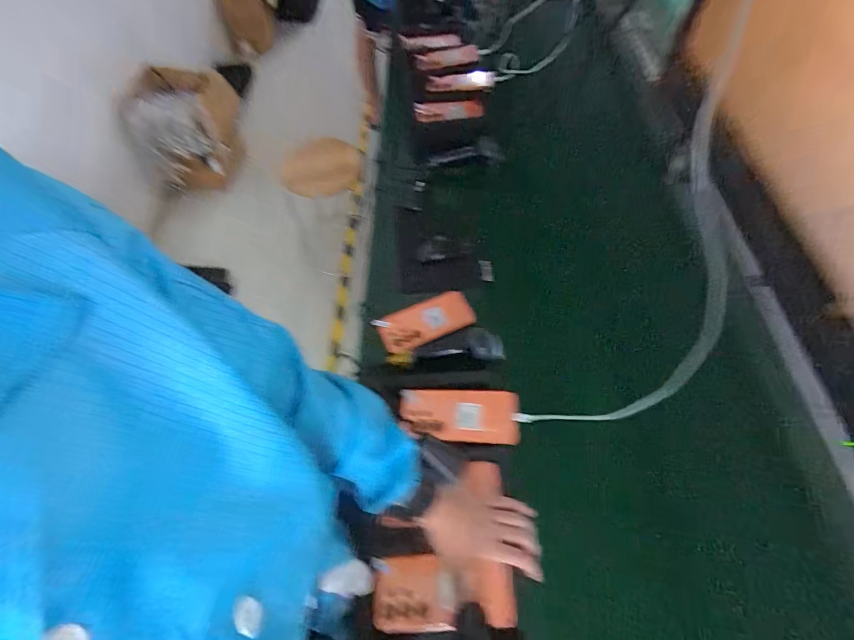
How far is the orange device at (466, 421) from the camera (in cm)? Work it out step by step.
Edge pixels: (399, 413), (517, 417)
True span ≈ 18.1 cm
Apparent span = √((517 − 399)² + (417 − 413)²) = 118 px
Focal length ≈ 390 px
Depth = focal length × true span ÷ apparent span = 390 × 18.1 ÷ 118 = 59.8 cm
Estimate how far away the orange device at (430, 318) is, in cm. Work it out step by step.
Edge pixels: (381, 341), (469, 304)
True span ≈ 18.3 cm
Apparent span = √((469 − 381)² + (341 − 304)²) = 95 px
Depth = focal length × true span ÷ apparent span = 390 × 18.3 ÷ 95 = 75.1 cm
